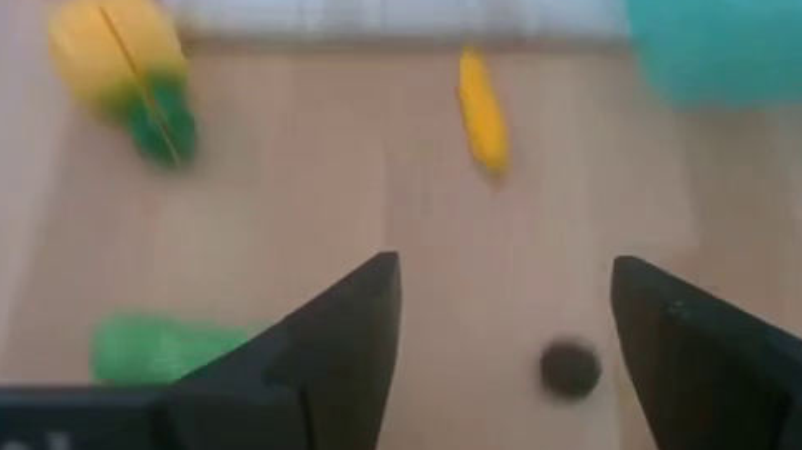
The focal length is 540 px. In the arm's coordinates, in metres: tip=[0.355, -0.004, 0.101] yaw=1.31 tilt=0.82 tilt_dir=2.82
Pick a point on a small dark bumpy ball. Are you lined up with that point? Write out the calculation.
Small dark bumpy ball: at (568, 359)
Spot straight below the gripper: (464, 370)
Offset right in the picture ≈ 0.041 m
Offset up in the picture ≈ 0.004 m
Picture right, in the arm's axes = (cos(yaw), sin(yaw)) = (cos(1.31), sin(1.31)) = (0.258, 0.966)
Picture up, in the arm's axes = (-sin(yaw), cos(yaw)) = (-0.966, 0.258)
Move = offset right × picture right + offset up × picture up = 0.041 × (0.258, 0.966) + 0.004 × (-0.966, 0.258) = (0.007, 0.041) m
Target = tip + move = (0.355, -0.004) + (0.007, 0.041) = (0.362, 0.037) m
Distance to move = √(0.007² + 0.041²) = 0.042 m
Lined up (within 0.02 m)? 0.042 ≥ 0.02, so no
